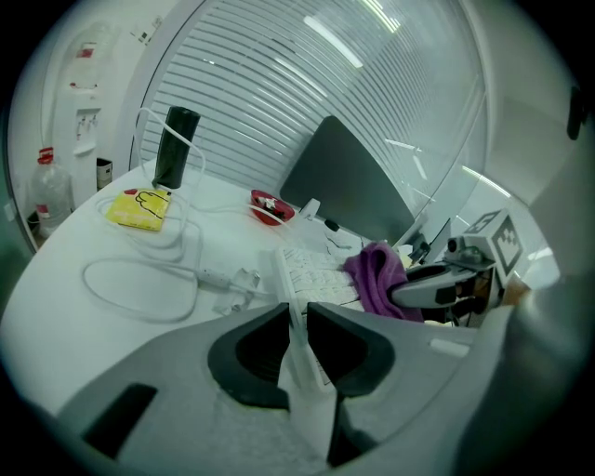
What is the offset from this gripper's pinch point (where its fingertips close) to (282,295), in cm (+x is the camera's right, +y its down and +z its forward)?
(-2.2, 0.1, 1.2)

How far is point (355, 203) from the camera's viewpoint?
1.457 ft

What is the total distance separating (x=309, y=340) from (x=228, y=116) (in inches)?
15.95

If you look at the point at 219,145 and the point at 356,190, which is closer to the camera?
the point at 219,145

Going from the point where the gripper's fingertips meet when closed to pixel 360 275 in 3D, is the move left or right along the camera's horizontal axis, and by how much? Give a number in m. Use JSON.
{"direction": "right", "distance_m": 0.066}

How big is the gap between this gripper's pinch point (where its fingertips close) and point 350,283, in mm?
77

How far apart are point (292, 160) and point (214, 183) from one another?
0.20m

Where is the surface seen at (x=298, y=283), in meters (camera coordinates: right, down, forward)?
(0.001, 0.042, 0.122)

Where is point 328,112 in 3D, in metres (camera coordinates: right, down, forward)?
(0.080, -0.320, 0.291)

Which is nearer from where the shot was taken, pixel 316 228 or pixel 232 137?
pixel 232 137

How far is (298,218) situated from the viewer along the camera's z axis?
0.37 metres

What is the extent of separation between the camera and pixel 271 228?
0.26 m

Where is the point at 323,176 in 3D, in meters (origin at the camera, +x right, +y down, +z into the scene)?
(0.066, -0.156, 0.344)

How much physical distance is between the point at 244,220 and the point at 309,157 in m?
0.21

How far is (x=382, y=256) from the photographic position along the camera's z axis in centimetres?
14.7

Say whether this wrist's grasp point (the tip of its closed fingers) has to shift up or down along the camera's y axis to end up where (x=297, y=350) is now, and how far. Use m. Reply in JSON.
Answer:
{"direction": "down", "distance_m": 0.050}

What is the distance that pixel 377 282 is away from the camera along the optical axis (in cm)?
14.4

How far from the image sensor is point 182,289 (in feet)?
0.31

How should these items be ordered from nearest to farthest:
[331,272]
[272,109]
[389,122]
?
[331,272]
[272,109]
[389,122]

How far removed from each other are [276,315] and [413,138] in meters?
0.73

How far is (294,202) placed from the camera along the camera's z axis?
14.69 inches

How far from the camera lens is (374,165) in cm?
36.2

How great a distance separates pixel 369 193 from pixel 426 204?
2.202 feet

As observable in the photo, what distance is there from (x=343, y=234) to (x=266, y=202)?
0.32 metres

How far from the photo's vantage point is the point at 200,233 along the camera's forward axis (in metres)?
0.15

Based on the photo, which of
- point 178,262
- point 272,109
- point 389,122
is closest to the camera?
point 178,262
